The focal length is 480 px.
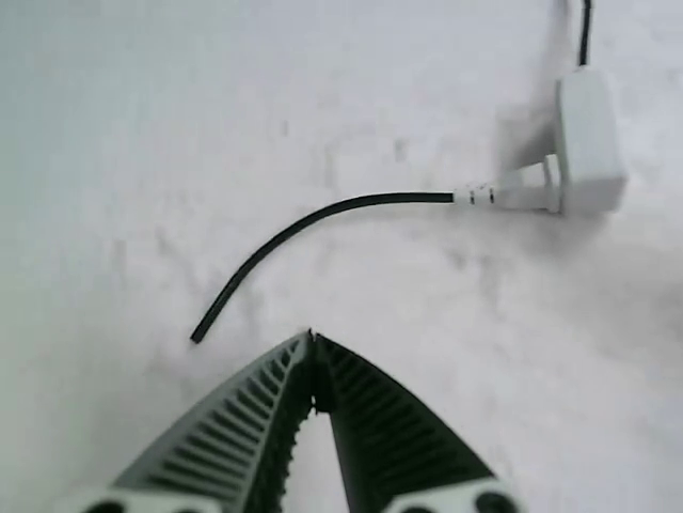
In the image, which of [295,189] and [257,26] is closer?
[295,189]

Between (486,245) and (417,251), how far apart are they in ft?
0.076

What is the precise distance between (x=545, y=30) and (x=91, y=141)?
0.196 m

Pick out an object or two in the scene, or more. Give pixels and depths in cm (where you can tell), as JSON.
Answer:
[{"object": "white outlet socket", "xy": [589, 133], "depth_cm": 15.9}, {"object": "short black cable", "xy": [308, 220]}, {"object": "white plug", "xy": [525, 195], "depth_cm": 16.8}]

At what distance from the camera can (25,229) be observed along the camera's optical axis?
0.207 metres

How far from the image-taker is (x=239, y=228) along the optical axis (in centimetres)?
18.7

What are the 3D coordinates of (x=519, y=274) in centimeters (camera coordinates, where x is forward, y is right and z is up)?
(16.2, 6.2, -0.8)

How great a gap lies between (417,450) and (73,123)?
211mm

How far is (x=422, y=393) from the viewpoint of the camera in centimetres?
15.4

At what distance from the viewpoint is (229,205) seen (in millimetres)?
192

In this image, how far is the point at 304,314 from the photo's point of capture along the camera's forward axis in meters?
0.170

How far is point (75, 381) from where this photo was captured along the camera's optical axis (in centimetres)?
17.8

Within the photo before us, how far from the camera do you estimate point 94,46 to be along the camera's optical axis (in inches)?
9.33

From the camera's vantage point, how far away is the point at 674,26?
0.599ft

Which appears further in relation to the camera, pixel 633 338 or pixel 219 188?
pixel 219 188

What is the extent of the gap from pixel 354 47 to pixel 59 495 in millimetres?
201

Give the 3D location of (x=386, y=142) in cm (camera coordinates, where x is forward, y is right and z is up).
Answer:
(18.7, 2.1, 4.2)

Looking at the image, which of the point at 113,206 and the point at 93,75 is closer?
the point at 113,206
